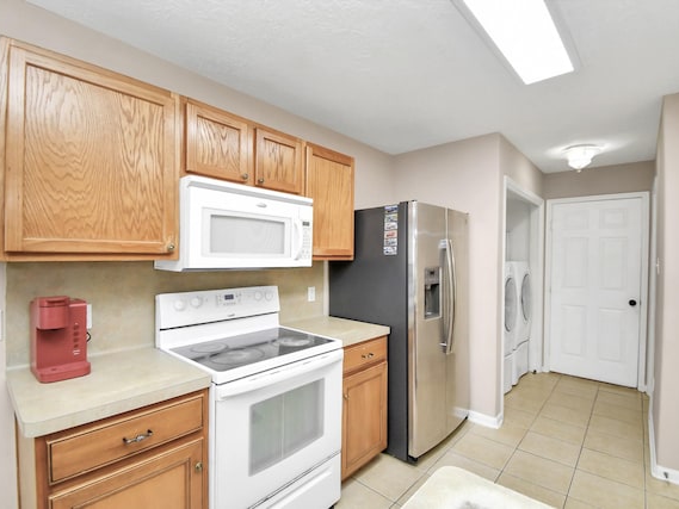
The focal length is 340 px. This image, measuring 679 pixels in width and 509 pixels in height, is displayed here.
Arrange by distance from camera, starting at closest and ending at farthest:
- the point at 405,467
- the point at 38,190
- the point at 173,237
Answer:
the point at 38,190, the point at 173,237, the point at 405,467

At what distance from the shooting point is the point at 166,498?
1.29 metres

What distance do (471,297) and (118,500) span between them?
2.73 meters

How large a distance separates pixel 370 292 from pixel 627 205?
337cm

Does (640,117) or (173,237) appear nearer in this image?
(173,237)

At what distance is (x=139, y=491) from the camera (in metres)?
1.22

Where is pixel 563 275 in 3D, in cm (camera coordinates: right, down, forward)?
(273, 26, 425)

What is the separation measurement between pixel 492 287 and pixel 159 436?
103 inches

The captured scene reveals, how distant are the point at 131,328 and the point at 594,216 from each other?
4.74 meters

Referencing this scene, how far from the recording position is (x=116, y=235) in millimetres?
1423

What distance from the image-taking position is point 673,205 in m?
2.20

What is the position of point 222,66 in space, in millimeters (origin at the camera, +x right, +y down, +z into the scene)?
(-672, -1080, 1950)

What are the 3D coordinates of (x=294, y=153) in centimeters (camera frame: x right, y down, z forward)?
(-29, -64, 214)

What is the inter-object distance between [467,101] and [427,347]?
173cm

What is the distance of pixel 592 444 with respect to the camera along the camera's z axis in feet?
8.87

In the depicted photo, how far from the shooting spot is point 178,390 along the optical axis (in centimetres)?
132

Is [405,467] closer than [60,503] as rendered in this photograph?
No

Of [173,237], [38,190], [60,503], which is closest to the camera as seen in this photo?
[60,503]

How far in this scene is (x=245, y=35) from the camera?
1675 mm

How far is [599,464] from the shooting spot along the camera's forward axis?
2445mm

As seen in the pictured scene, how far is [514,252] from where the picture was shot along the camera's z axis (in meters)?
4.50

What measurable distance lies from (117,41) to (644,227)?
4.96m

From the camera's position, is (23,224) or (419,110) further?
(419,110)
